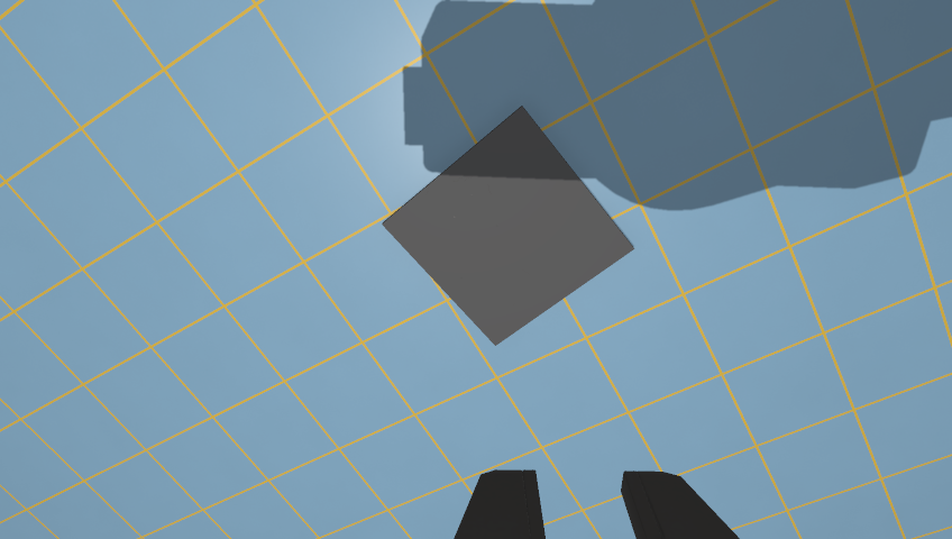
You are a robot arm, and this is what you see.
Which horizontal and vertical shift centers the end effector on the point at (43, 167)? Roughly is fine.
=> 0.21 meters to the left, 0.01 meters up.
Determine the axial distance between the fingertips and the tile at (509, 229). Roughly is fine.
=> 0.17 meters.
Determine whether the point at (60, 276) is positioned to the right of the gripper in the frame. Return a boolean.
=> False
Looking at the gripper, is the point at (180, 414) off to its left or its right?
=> Left.
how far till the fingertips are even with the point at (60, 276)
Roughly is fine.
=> 0.19 meters.
